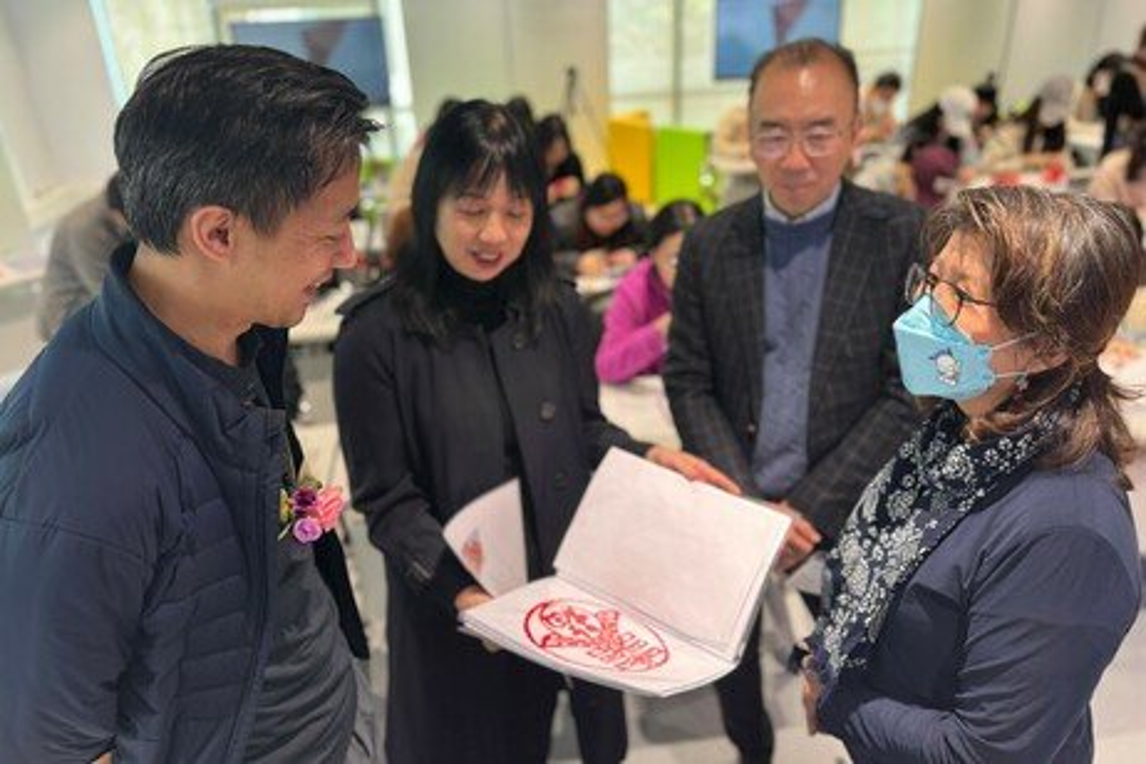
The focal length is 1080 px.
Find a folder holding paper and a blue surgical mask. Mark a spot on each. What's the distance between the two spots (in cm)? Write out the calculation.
Folder holding paper: at (626, 579), depth ~ 159.1 cm
Blue surgical mask: at (943, 355), depth ~ 127.6 cm
Difference in the image plane ~ 48.1 cm
Depth difference = 159.1 - 127.6 = 31.5 cm
Straight-line distance = sqrt(difference in the image plane**2 + depth difference**2) = sqrt(48.1**2 + 31.5**2) = 57.5 cm
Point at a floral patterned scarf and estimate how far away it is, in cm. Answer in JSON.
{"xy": [911, 527], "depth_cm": 132.1}
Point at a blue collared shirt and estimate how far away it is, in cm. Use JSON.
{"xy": [790, 341], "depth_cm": 181.2}
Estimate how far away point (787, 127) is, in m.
1.72
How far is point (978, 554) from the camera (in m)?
1.23
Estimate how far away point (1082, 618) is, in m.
1.16
